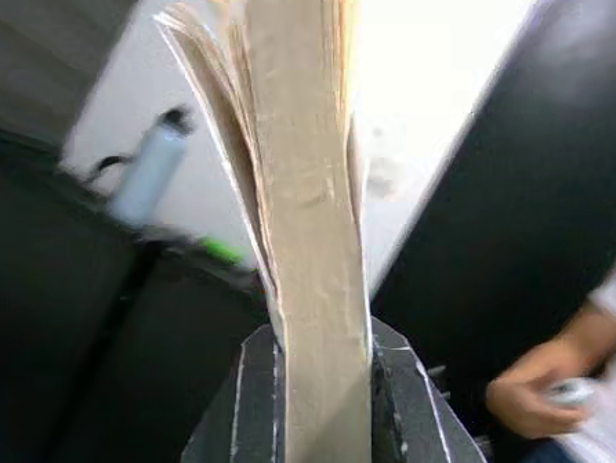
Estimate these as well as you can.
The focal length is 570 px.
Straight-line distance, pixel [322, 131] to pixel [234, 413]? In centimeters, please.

Somewhere around 5.2 centimeters.

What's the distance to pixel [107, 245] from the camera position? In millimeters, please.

930 millimeters from the camera.

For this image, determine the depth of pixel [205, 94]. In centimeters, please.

Somewhere near 11.0 centimeters.

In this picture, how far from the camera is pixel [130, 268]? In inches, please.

Maybe 37.0 inches.

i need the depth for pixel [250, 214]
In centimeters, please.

10.1 centimeters from the camera.

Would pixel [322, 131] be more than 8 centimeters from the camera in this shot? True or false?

True.

